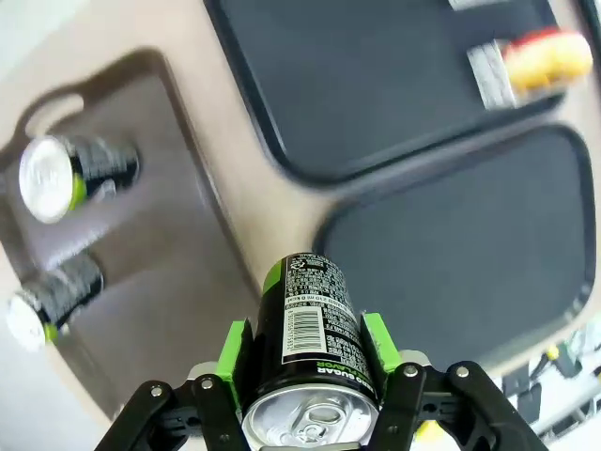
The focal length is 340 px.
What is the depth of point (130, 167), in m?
0.262
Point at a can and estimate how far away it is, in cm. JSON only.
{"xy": [312, 398], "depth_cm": 9.5}
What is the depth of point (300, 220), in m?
0.310
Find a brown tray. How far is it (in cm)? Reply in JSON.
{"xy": [161, 243], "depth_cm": 31.0}
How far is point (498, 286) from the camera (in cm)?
34.2
